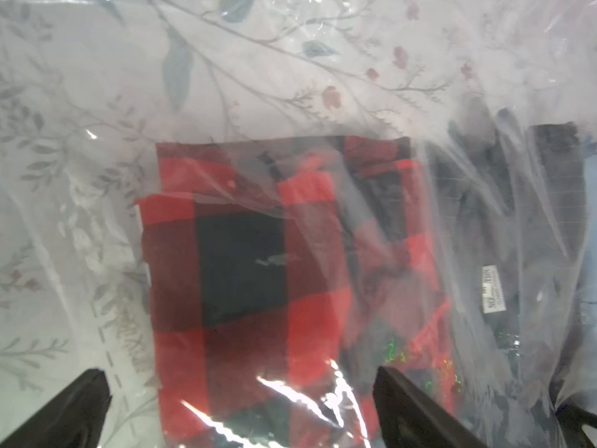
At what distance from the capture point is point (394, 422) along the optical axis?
0.09 m

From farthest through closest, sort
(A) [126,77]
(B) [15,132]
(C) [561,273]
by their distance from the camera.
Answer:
(C) [561,273]
(A) [126,77]
(B) [15,132]

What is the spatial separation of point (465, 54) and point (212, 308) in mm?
264

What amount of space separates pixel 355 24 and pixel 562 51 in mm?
258

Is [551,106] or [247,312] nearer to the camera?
[247,312]

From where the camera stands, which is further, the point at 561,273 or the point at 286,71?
the point at 561,273

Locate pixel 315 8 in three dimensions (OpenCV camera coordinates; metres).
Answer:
(0.009, -0.123, 0.175)

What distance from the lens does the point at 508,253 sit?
26.4 cm

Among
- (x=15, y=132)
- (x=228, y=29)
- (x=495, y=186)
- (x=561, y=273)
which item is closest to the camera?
(x=15, y=132)

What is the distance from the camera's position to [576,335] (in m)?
0.31

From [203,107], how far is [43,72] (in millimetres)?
68

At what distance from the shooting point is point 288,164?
0.16 m

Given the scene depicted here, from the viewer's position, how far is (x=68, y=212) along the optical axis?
0.341ft

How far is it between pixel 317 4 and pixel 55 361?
0.22 m

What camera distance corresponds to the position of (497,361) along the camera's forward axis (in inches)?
9.96

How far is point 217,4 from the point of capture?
142 millimetres

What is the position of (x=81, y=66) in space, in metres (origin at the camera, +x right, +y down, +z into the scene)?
(-0.094, -0.065, 0.107)

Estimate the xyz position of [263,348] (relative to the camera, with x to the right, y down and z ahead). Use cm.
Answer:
(-1.7, 5.4, 13.0)

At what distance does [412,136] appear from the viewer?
0.703 feet

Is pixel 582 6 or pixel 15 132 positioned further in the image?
pixel 582 6

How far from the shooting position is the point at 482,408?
0.794ft

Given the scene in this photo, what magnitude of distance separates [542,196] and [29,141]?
14.86 inches

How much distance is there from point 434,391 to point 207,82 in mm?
233
